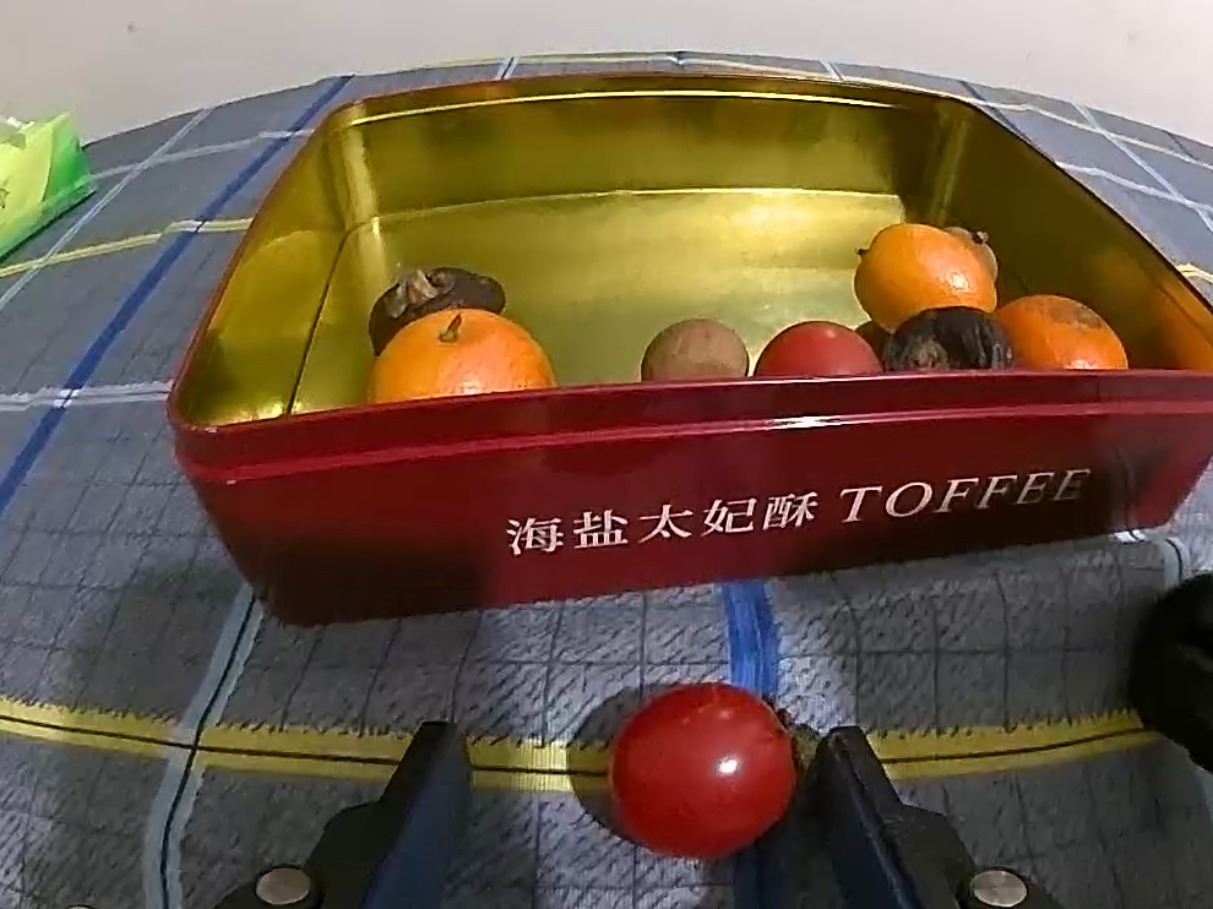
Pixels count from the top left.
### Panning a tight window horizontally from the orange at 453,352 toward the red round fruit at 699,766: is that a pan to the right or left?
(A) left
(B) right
(B) right

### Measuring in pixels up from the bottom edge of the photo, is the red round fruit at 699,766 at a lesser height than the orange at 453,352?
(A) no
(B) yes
(B) yes

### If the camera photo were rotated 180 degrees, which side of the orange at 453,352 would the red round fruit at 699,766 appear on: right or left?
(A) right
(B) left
(B) left

